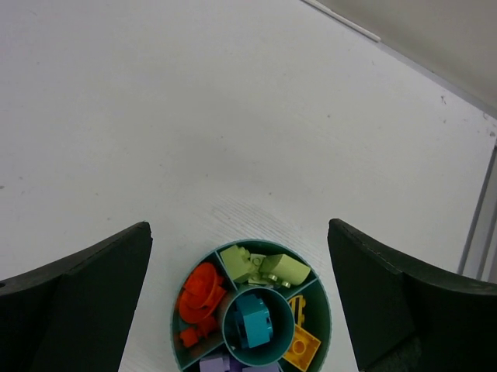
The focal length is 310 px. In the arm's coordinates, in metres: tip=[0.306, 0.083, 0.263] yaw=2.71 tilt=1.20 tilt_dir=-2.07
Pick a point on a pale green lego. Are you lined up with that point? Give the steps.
Pale green lego: at (282, 267)
Going straight down, the gripper lands at: (217, 259)
Offset right in the image: about 0.062 m
Offset up in the image: about -0.009 m
Image right, in the arm's axes = (cos(yaw), sin(yaw)) = (cos(2.71), sin(2.71)) = (-0.908, 0.418)
Image up, in the arm's axes = (-sin(yaw), cos(yaw)) = (-0.418, -0.908)
Move = offset right * image right + offset up * image up = 0.062 * (-0.908, 0.418) + (-0.009) * (-0.418, -0.908) = (-0.053, 0.034) m
Target = tip + move = (0.306, 0.083) + (-0.053, 0.034) = (0.253, 0.117) m
Length of the move = sqrt((-0.053)^2 + 0.034^2) = 0.063 m
Lined up (within 0.02 m)? 0.063 >= 0.02, so no
